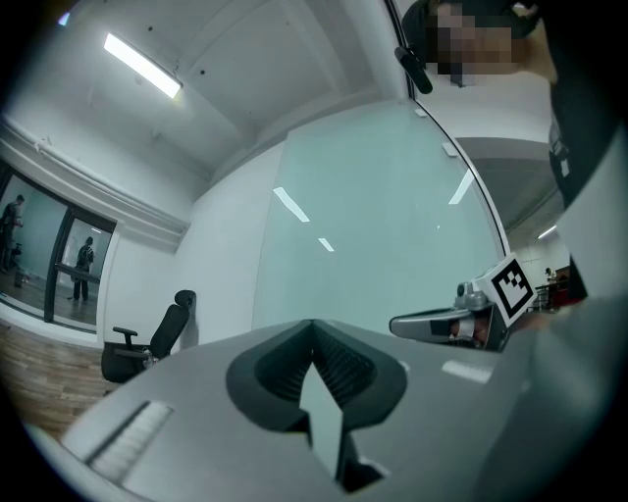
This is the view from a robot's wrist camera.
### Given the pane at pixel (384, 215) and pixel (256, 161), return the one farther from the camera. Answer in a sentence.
For the pane at pixel (384, 215) versus pixel (256, 161), the deeper object is pixel (256, 161).

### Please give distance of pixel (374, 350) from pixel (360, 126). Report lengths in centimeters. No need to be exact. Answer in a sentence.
distance from pixel (374, 350) to pixel (360, 126) is roughly 91 cm

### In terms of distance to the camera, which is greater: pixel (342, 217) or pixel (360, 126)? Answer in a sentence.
For pixel (342, 217) versus pixel (360, 126), the deeper object is pixel (360, 126).

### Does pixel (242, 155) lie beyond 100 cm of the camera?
yep

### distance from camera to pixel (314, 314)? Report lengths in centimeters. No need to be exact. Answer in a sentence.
Pixel (314, 314) has a depth from the camera of 45 cm.

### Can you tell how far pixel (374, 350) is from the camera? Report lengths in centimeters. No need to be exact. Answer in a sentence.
Measured from the camera, pixel (374, 350) is 6 cm away.

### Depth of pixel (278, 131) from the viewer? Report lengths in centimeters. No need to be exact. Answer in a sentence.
The camera is separated from pixel (278, 131) by 166 cm.

